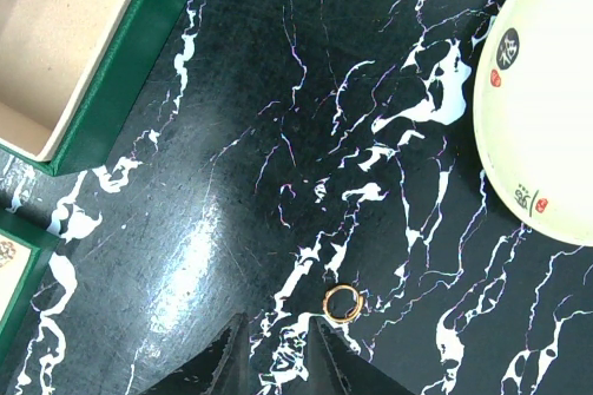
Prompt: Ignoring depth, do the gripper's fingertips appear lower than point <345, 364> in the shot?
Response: no

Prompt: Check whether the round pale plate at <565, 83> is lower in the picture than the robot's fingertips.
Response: no

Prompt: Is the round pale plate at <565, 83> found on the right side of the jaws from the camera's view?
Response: yes

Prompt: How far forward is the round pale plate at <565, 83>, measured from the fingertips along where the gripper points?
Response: roughly 13.6 centimetres

